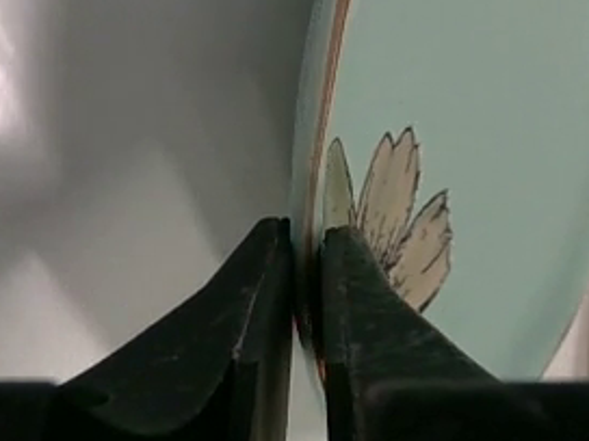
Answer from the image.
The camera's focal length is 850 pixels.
Input: What depth would a depth sensor at the camera report for the spot at pixel (187, 186)? (in centimeters) Roughly is fine. Spell it out.
Output: Seventeen centimetres.
Input: At what distance from the camera does the spot at pixel (499, 5) appear? (in centimeters) Roughly is fine. Spell it out.
Output: Nineteen centimetres.
Input: I need to know: is the spot at pixel (347, 161) over 7.6 centimetres from the camera?
Output: Yes.
Input: what is distance of the spot at pixel (44, 94) to the camera
(in centimeters) Roughly is fine. Spell it out.
Output: Fourteen centimetres.
Input: Compare the depth of the spot at pixel (468, 241) and the spot at pixel (5, 37). Which is farther?
Output: The spot at pixel (468, 241).
Input: What's the camera's distance to the spot at pixel (239, 271)? (in centimeters) Roughly is fine. Spell it out.
Output: Twelve centimetres.
Input: Straight-line distance, the spot at pixel (5, 37) to the spot at pixel (468, 241)? (in centimeters) Roughly is fine. Spell it out.
Output: Twelve centimetres.
